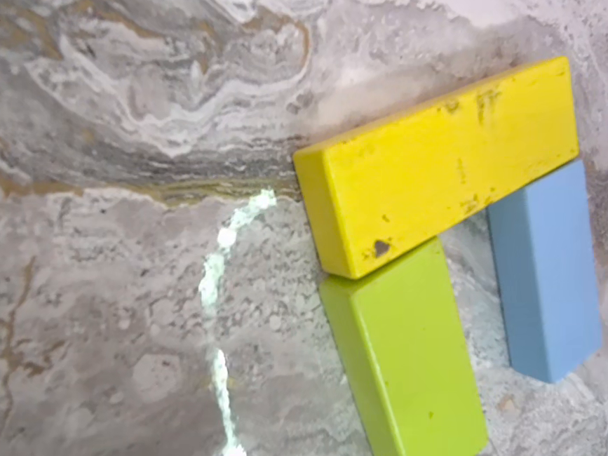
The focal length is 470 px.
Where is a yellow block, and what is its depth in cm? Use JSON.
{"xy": [438, 163], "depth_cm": 11.5}
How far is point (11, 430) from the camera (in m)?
0.088
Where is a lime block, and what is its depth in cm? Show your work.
Pixel: (409, 370)
Edge pixels: (353, 397), (470, 359)
Apparent span = √((470 − 353)² + (397 − 359)²) = 123 px
Real span ≈ 3.3 cm
Distance = focal length × real span / apparent span = 470 × 3.3 / 123 = 12.6 cm
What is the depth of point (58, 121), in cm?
8.8
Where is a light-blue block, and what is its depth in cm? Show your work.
Pixel: (544, 269)
Edge pixels: (534, 182), (556, 382)
Apparent span = √((556 − 534)² + (382 − 182)²) = 201 px
Real span ≈ 6.0 cm
Distance = focal length × real span / apparent span = 470 × 6.0 / 201 = 14.0 cm
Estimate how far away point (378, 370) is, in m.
0.112
